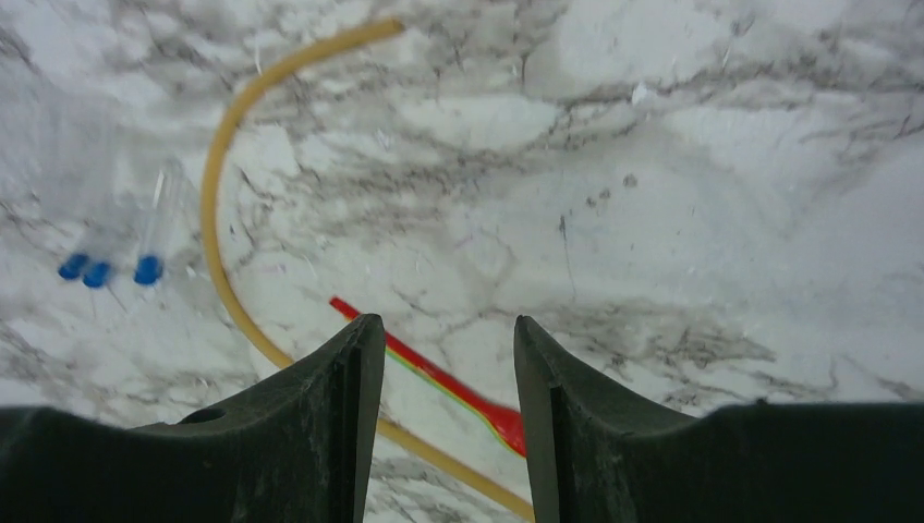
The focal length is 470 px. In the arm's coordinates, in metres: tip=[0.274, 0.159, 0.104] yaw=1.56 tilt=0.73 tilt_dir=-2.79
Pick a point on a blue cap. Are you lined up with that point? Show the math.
Blue cap: at (148, 269)
Going straight down, the gripper lands at: (511, 266)
Gap right in the picture: about -0.231 m
Gap up in the picture: about -0.012 m
Picture right, in the arm's axes = (cos(yaw), sin(yaw)) = (cos(1.56), sin(1.56)) = (0.011, 1.000)
Picture up, in the arm's axes = (-sin(yaw), cos(yaw)) = (-1.000, 0.011)
Move = gap right * picture right + gap up * picture up = -0.231 * (0.011, 1.000) + (-0.012) * (-1.000, 0.011) = (0.009, -0.231) m
New position = tip + move = (0.274, 0.159) + (0.009, -0.231) = (0.283, -0.072) m
Distance to move = sqrt(0.009^2 + (-0.231)^2) = 0.231 m
Lined up (within 0.02 m)? 0.231 >= 0.02, so no
